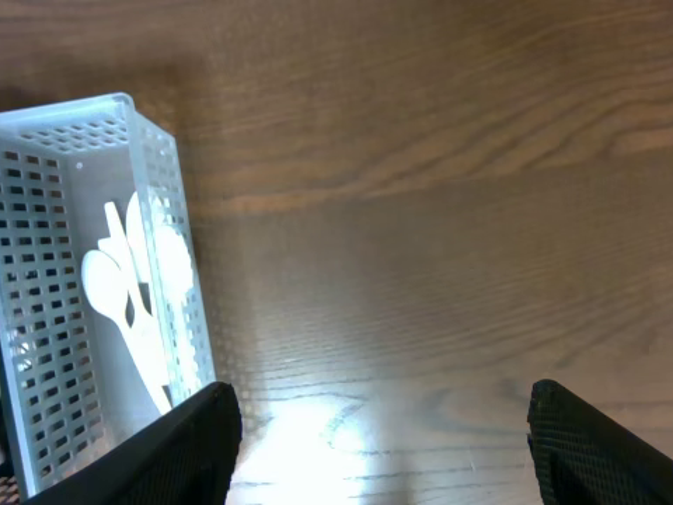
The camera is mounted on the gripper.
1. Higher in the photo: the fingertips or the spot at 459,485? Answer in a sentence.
The fingertips are higher in the photo.
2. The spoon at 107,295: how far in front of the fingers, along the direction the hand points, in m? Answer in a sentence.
The spoon at 107,295 lies ahead of the gripper tips, along the gripper axis, by 0.273 m.
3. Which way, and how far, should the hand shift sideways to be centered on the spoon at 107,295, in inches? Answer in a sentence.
With respect to the gripper tips, the lateral displacement of the spoon at 107,295 is 9.4 in left.
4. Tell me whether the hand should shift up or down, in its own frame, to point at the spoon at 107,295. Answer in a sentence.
To aim directly at the spoon at 107,295, the end effector must shift, in its own frame, down.
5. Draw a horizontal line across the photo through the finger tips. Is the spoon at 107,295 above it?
Yes.
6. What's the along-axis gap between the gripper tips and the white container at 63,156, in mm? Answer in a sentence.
The approach-axis offset between the TCP and the white container at 63,156 is 319 mm.
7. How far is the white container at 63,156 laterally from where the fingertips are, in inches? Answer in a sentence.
The lateral offset of the white container at 63,156 from the gripper fingertips is 10.8 in left.
